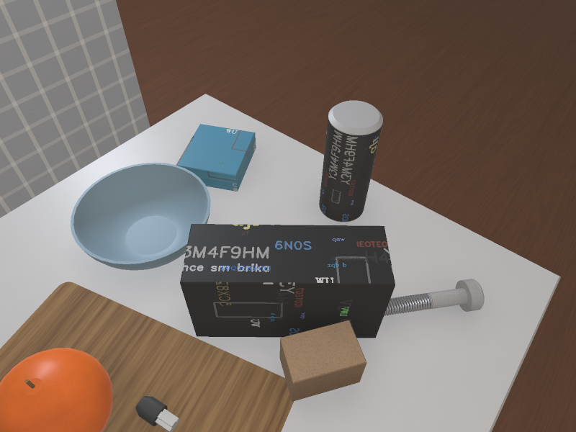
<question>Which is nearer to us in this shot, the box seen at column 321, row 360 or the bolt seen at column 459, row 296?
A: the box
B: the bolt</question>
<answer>A</answer>
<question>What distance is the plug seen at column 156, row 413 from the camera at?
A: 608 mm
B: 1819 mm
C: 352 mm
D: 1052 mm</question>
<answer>C</answer>
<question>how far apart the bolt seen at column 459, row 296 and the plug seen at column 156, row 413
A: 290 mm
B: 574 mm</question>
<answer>A</answer>
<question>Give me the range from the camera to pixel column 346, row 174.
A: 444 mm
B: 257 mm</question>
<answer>A</answer>
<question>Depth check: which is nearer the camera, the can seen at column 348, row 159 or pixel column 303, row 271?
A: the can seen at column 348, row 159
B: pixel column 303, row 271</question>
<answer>B</answer>
